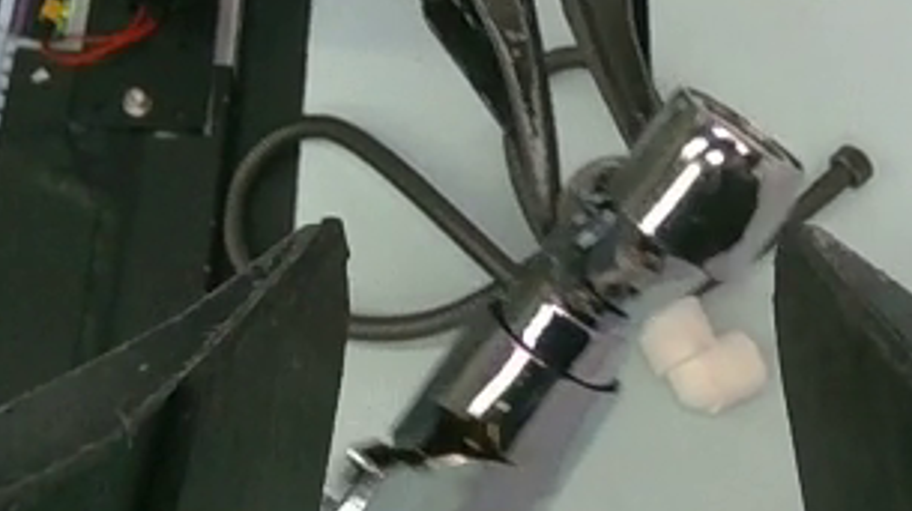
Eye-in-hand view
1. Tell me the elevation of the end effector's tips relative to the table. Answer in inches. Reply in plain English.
The drop is 18.0 inches.
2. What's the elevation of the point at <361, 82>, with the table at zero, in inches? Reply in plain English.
Its height is 0.0 inches.
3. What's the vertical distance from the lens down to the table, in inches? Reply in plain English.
The camera is at 23.6 inches.
